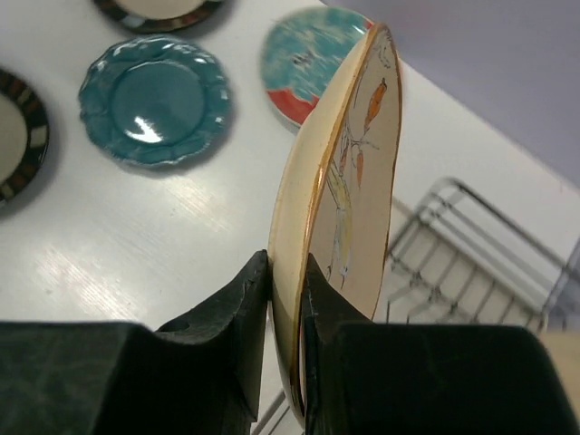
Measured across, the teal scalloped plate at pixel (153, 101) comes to 202mm.
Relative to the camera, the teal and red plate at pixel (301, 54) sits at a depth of 542mm.
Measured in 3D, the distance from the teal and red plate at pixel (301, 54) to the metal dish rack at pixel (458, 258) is 374mm.
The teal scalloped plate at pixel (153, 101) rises 22mm from the tabletop.
